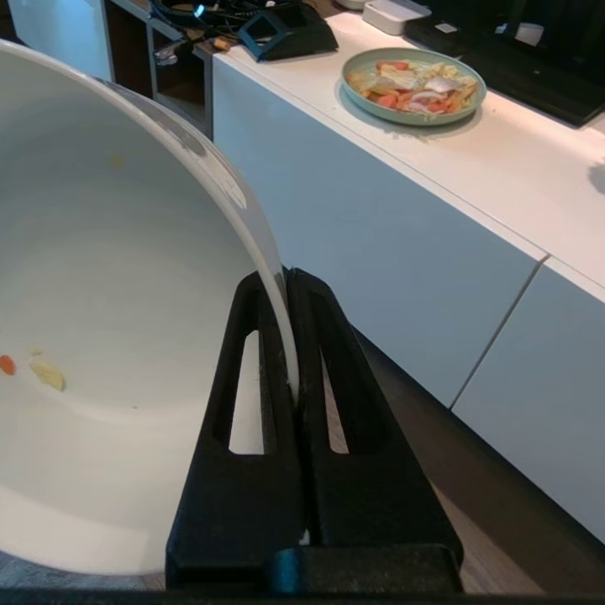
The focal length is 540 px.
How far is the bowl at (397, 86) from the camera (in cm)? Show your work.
Actual size: about 19.6 cm
Opposite edges: (342, 86), (486, 86)
Size in the image = 486 - 342 = 144 px
Distance = focal length * actual size / size in the image = 540 * 19.6 / 144 = 73.5 cm
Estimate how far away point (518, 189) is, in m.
0.621
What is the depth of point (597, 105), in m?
0.719
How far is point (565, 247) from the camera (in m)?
0.559
